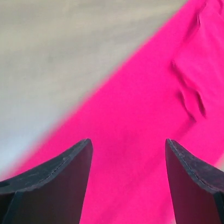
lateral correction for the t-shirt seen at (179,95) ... Right.
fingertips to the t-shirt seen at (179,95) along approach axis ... 19 cm.
